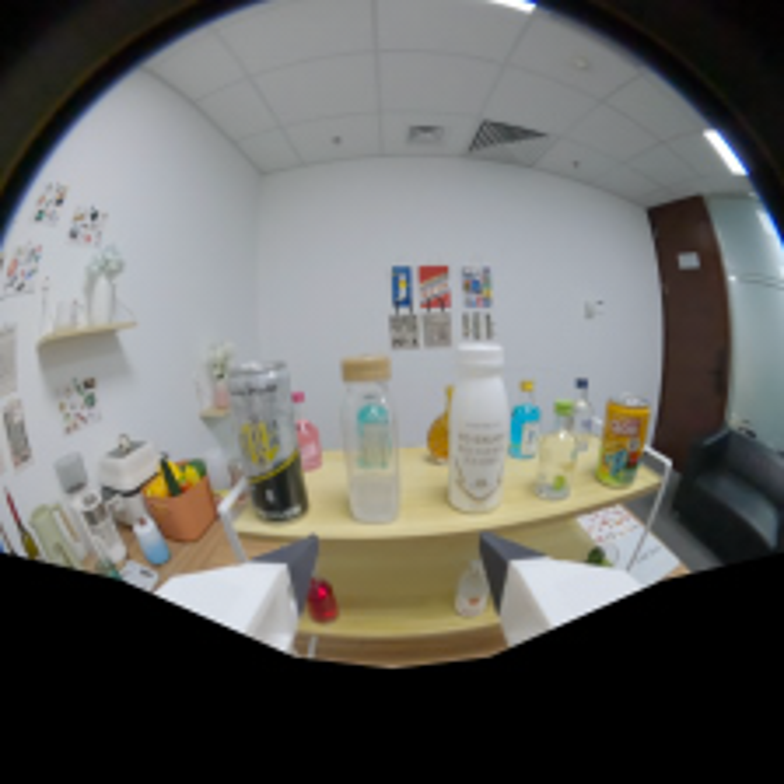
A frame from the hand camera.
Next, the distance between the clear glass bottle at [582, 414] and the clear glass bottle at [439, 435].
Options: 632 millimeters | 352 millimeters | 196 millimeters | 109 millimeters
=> 196 millimeters
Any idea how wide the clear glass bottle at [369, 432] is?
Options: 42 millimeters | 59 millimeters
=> 42 millimeters
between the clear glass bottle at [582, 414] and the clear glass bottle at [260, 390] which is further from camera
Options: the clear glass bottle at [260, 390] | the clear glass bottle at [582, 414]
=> the clear glass bottle at [582, 414]
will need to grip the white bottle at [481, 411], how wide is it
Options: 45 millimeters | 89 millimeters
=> 45 millimeters
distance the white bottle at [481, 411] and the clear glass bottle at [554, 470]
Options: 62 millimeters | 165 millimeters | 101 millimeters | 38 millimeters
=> 101 millimeters
